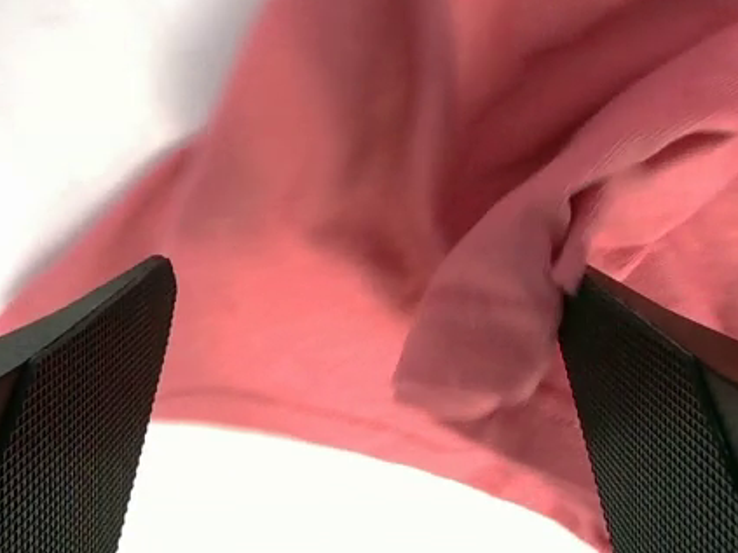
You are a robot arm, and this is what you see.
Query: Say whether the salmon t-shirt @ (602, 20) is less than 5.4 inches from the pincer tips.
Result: Yep
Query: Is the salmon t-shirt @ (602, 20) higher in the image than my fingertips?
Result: Yep
